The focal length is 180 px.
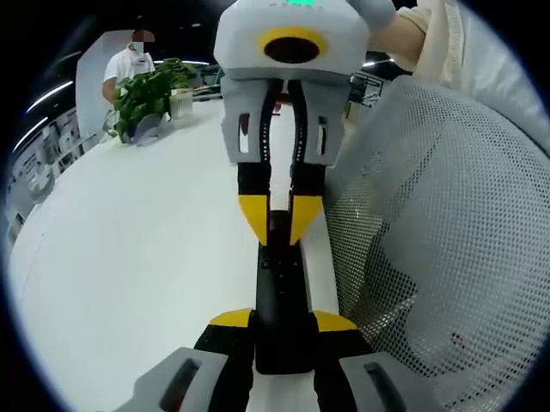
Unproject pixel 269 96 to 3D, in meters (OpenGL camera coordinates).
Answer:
(-0.010, 0.083, -0.099)

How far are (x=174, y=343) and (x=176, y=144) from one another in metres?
0.432

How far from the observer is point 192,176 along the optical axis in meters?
0.252

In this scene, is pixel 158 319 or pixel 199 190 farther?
pixel 199 190

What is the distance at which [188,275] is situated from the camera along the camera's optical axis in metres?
0.137

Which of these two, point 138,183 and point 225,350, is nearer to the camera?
point 225,350

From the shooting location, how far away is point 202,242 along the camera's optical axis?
16.4 centimetres

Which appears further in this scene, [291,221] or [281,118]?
[281,118]

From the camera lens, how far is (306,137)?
0.363 ft

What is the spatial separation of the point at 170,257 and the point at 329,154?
0.538 ft

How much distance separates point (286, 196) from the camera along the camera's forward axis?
0.748ft

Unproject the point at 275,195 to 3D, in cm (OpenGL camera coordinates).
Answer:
(-1.2, 3.4, -22.9)

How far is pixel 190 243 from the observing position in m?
0.161

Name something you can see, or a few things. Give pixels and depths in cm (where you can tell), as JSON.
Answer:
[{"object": "white counter", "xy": [129, 257]}, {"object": "white mesh basket", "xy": [438, 249]}, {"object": "black remote", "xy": [280, 283], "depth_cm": 13.0}, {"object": "plant", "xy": [146, 99]}, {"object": "person", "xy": [129, 64]}]

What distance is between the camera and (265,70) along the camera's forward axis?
0.077 m

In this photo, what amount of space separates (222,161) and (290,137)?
200 millimetres

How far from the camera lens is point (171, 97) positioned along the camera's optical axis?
389 mm

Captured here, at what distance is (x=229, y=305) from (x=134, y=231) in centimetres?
15.2
